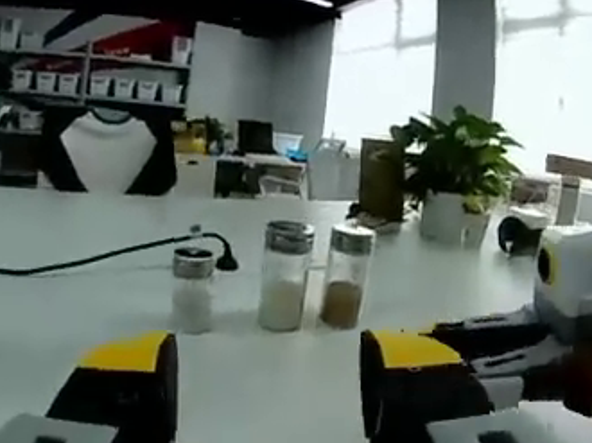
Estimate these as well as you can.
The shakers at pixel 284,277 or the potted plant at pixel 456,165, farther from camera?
the potted plant
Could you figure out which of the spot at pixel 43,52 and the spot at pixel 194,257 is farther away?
the spot at pixel 43,52
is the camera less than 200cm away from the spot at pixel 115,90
no
